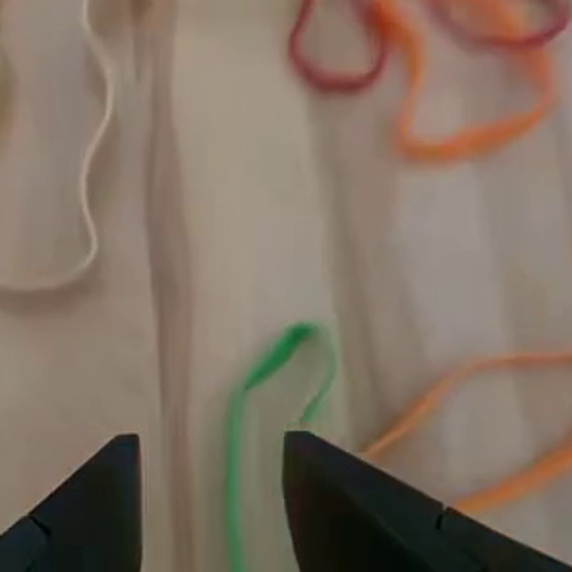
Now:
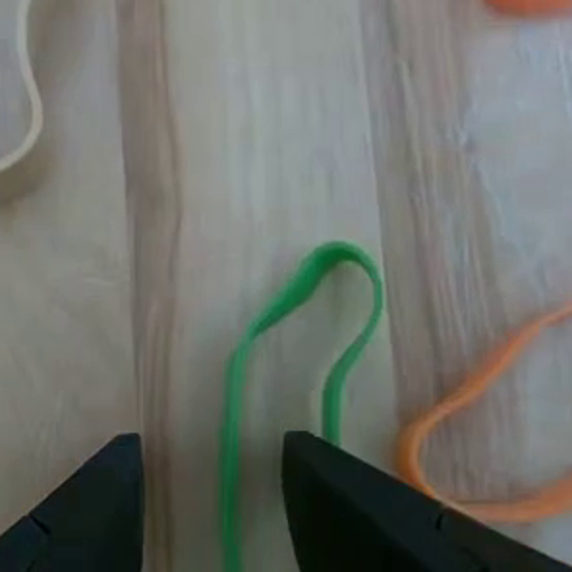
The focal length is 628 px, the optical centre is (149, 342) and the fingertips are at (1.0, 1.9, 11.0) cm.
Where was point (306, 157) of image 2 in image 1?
[280, 264]
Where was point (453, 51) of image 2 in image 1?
[383, 187]
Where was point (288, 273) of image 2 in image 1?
[270, 344]
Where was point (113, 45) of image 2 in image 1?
[143, 191]
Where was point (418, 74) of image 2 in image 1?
[358, 204]
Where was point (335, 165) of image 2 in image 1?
[300, 269]
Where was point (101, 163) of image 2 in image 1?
[136, 271]
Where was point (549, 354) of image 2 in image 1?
[461, 399]
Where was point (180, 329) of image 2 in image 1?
[194, 385]
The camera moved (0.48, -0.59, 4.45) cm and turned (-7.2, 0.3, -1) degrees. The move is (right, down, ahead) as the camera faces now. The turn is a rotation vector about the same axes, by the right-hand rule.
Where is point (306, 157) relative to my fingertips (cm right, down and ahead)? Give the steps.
In image 1: (280, 264)
Lens distortion: small
Corrected for the turn = (280, 264) rotated by (7.2, -0.3, 1) degrees = (282, 185)
Parallax in y = 185 - 157 = 28 px
Pixels from centre = 185 - 342 = -157 px
Depth = (focal length · move down - pixels from centre · move ahead) / parallax = (628 · (-0.59) - (-157) · 4.45) / 28 = (-370.52 - (-698.65)) / 28 = 328.13 / 28 = 11.7 cm
Right of the camera = (x - centre x) · depth / focal length = (306 - 149) · 11.7 / 628 = 2.9 cm
Down from the camera = (y - centre y) · depth / focal length = (157 - 342) · 11.7 / 628 = -3.4 cm
Offset = (right, down, depth) - fingertips = (2.9, -3.4, 11.7) - (1.0, 1.9, 11.0) = (1.9, -5.3, 0.7) cm
Is that point where the fingertips would close? no
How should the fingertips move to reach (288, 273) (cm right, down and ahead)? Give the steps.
In image 1: (270, 344)
Lens distortion: small
Corrected for the turn = (270, 344) rotated by (7.2, -0.3, 1) degrees = (268, 267)
Parallax in x = 268 - 288 = -20 px
Pixels from centre = 268 - 149 = 119 px
Depth = (focal length · move right - pixels from centre · move ahead) / parallax = (628 · 0.48 - 119 · 4.45) / (-20) = (301.44 - 529.55) / (-20) = -228.11 / (-20) = 11.4 cm
Right of the camera = (x - centre x) · depth / focal length = (288 - 149) · 11.4 / 628 = 2.5 cm
Down from the camera = (y - centre y) · depth / focal length = (273 - 342) · 11.4 / 628 = -1.3 cm
Offset = (right, down, depth) - fingertips = (2.5, -1.3, 11.4) - (1.0, 1.9, 11.0) = (1.5, -3.2, 0.4) cm
Is that point where the fingertips would close? no
